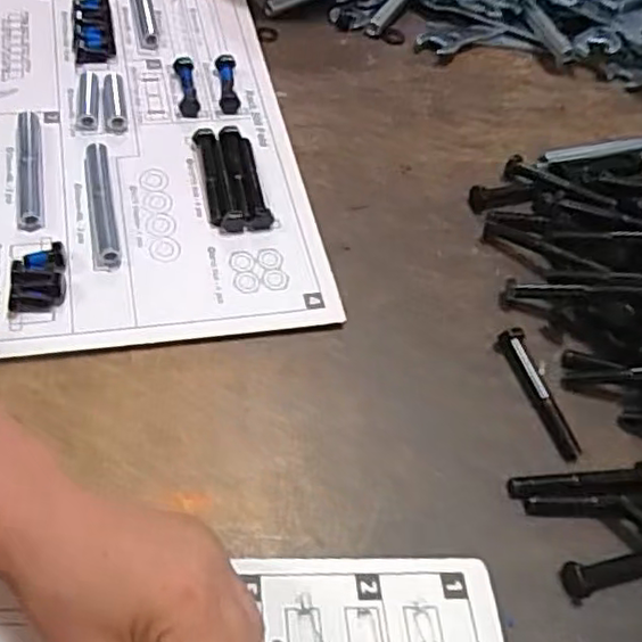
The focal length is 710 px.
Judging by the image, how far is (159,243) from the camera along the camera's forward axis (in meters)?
0.464

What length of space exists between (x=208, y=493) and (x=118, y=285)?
143 millimetres

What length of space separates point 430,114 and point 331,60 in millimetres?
100

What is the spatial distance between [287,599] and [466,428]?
0.149 m

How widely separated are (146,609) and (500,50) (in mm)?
569

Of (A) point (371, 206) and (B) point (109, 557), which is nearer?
(B) point (109, 557)

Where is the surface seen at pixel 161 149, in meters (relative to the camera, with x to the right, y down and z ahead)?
(-0.119, -0.127, 0.506)

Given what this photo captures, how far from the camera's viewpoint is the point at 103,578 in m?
0.284

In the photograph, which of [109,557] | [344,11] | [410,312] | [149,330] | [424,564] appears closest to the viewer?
[109,557]

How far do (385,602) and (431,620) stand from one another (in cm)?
2.3

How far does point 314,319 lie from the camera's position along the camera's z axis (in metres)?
0.455

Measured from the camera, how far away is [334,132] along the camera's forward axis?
1.834ft

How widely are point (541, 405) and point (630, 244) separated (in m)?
0.130

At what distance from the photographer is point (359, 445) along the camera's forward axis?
42.3cm

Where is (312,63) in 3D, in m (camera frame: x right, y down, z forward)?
(-0.010, -0.225, 0.611)

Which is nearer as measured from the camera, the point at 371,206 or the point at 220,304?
the point at 220,304

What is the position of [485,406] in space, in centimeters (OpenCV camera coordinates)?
(9.4, 4.9, 45.6)

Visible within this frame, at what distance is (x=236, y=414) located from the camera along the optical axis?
0.415 meters

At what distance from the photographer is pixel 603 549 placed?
418 mm

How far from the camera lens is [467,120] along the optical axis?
1.957 ft

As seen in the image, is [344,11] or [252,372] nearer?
[252,372]

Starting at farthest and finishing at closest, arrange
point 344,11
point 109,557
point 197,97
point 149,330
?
point 344,11
point 197,97
point 149,330
point 109,557

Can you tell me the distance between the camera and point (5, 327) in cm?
40.6
